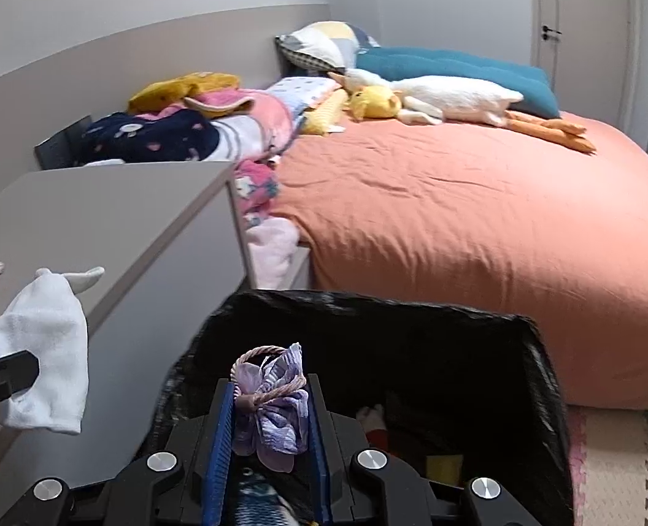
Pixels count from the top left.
Compute the depth of the spot at <67, 57> in camera coordinates.
[a] 0.346 m
[b] 1.042 m
[c] 0.600 m

c

The spot at <488, 205>: how much farther than the spot at <26, 304>?
[a] 1.246 m
[b] 0.769 m
[c] 2.017 m

b

Which has the larger depth value, the spot at <148, 468> or the spot at <161, 244>?
[a] the spot at <148, 468>
[b] the spot at <161, 244>

b

